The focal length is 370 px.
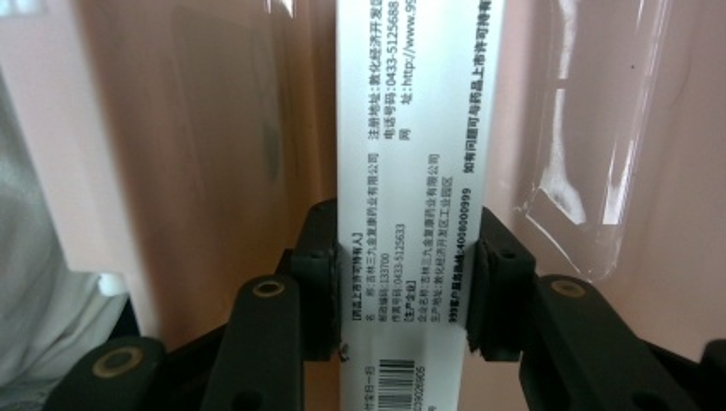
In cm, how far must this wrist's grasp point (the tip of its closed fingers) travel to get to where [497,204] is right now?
8.5

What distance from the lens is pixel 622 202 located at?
17.1 centimetres

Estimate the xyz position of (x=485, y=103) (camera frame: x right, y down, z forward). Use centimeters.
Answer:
(2.0, -1.7, 6.2)

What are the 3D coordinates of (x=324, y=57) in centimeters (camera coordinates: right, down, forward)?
(-1.6, -6.2, 15.7)

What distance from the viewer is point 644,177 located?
16.2 cm

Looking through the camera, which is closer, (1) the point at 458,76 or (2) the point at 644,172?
(1) the point at 458,76

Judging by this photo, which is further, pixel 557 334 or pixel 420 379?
pixel 420 379

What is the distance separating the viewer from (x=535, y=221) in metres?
0.178

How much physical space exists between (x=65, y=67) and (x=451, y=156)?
0.054 metres

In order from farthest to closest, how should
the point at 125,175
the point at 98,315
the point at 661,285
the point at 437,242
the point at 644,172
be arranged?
the point at 98,315
the point at 661,285
the point at 644,172
the point at 437,242
the point at 125,175

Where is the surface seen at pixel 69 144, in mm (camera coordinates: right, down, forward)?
(-36, -7, 45)

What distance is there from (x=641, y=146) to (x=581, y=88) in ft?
0.123

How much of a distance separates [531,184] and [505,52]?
6.0cm

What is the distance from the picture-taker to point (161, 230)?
0.055m

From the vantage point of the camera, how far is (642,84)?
0.154 meters

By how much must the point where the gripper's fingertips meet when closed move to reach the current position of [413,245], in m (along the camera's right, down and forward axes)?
(0.001, 0.001, -0.043)

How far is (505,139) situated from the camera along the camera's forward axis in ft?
0.547

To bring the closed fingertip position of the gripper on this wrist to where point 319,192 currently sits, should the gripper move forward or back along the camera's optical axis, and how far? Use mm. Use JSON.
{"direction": "forward", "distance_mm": 61}

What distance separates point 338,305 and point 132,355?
33 millimetres

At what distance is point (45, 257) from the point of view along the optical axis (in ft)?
0.622

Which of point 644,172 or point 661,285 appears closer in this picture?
point 644,172

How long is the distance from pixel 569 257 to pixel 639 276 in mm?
37

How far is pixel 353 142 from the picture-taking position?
63mm

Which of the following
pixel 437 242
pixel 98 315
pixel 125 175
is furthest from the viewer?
pixel 98 315

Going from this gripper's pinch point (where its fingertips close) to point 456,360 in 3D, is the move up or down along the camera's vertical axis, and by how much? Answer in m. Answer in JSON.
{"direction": "down", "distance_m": 0.025}

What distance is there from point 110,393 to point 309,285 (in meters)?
0.031

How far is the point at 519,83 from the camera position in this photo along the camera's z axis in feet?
0.521
